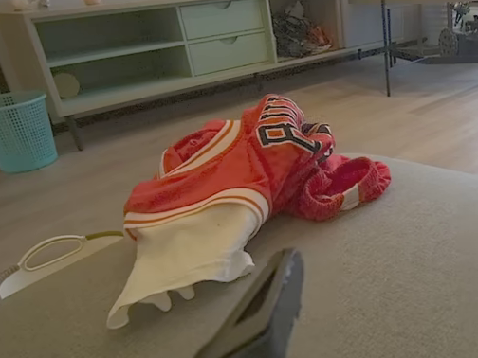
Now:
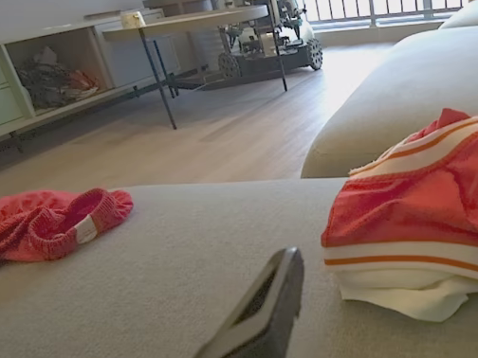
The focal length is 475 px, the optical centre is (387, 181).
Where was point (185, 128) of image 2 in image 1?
[397, 97]
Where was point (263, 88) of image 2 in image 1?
[477, 70]
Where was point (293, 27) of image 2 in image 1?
out of view
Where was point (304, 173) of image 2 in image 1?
out of view
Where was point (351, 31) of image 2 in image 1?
out of view
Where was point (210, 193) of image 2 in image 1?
[467, 187]
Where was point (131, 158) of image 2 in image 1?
[346, 115]
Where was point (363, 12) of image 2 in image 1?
out of view
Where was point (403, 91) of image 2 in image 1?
out of view
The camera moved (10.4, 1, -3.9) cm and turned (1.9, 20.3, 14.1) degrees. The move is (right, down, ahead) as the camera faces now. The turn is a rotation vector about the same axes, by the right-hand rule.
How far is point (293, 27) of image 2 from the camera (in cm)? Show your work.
Same point in image 1: out of view, so can't triangulate
Estimated depth ≈ 289.7 cm
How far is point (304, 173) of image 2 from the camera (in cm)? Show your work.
Same point in image 1: out of view, so can't triangulate
Estimated depth ≈ 75.8 cm
